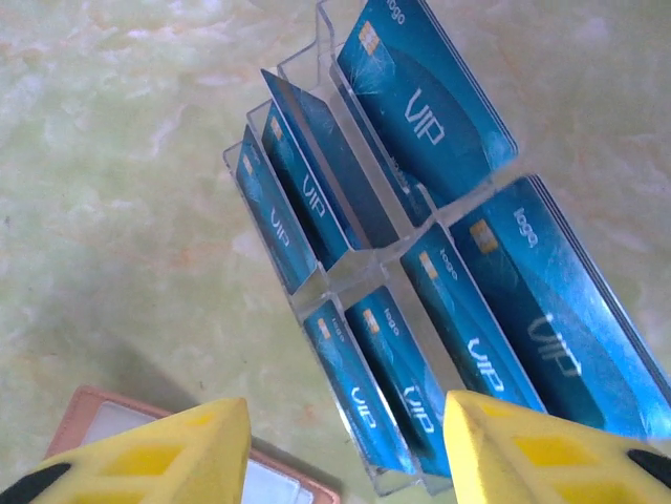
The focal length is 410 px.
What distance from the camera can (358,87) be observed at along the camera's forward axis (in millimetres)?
177

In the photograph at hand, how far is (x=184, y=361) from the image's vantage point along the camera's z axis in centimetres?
24.8

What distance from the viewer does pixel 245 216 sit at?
0.846ft

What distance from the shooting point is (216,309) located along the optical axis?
9.87 inches

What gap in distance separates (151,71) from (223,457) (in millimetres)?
287

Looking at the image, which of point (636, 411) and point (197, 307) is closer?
point (636, 411)

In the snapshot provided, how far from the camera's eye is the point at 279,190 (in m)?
0.208

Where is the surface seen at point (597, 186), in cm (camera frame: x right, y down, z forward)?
(14.9, -3.8, 23.3)

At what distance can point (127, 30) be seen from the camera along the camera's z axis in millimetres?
292

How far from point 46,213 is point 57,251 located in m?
0.029

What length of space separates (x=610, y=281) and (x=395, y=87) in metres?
0.164

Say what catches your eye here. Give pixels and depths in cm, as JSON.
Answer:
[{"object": "cards", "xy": [415, 105], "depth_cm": 15.5}]

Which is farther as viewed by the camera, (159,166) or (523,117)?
(159,166)

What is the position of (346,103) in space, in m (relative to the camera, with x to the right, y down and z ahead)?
(0.004, -0.067, 0.183)

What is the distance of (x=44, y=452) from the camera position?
249 millimetres

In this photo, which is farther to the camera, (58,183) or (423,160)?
(58,183)

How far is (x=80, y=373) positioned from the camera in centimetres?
25.6

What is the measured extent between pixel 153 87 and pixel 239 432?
27.0 cm
